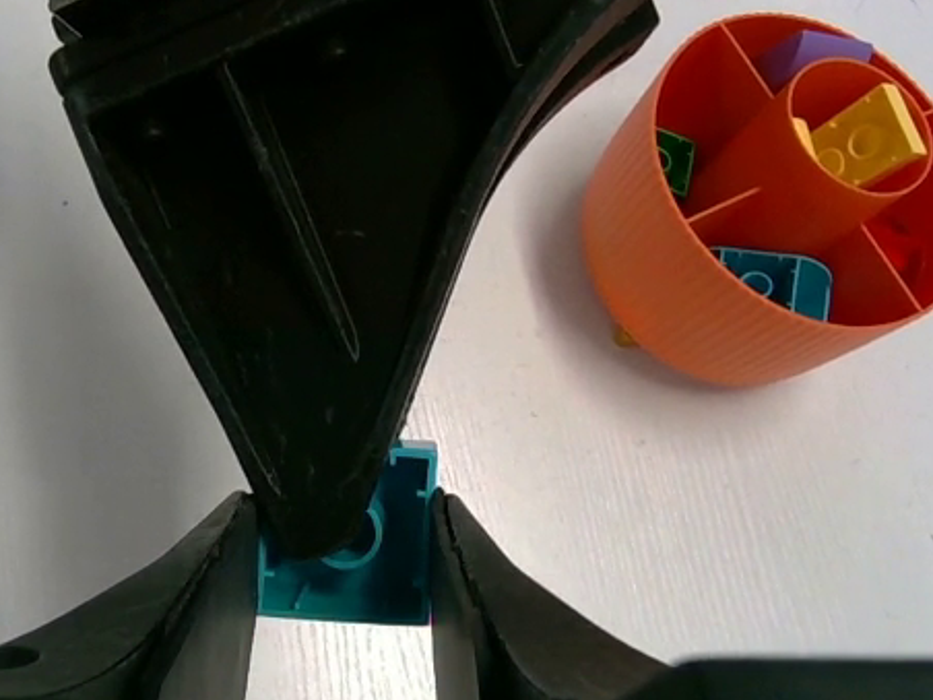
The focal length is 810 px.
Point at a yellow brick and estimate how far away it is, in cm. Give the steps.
Location: (867, 141)
Opposite edges: (849, 106), (885, 176)
Size in pixels = √((885 - 849)² + (176 - 106)²) = 79 px
Real size ≈ 3.2 cm
Distance from the camera = focal length · real size / size in pixels = 810 · 3.2 / 79 = 32.8 cm
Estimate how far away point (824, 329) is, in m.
0.307
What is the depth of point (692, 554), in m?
0.372
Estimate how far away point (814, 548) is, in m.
0.385
